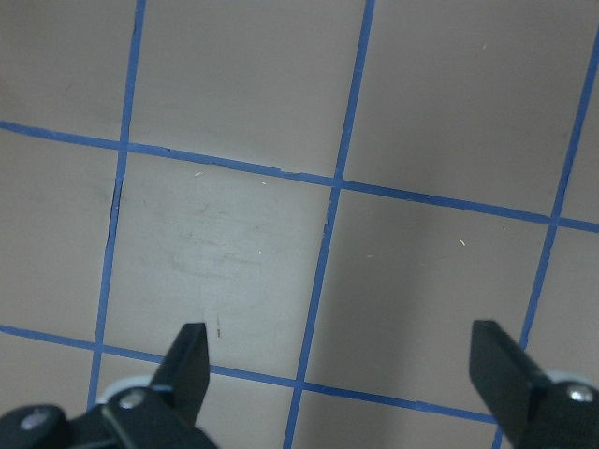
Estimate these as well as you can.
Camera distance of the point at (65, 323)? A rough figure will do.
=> ~20 inches
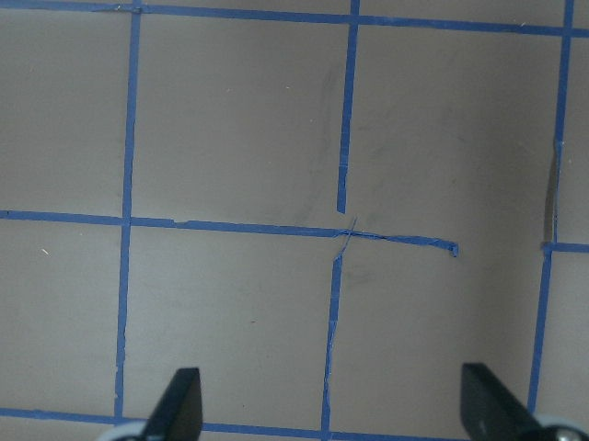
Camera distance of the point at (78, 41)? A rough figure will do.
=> ~19 inches
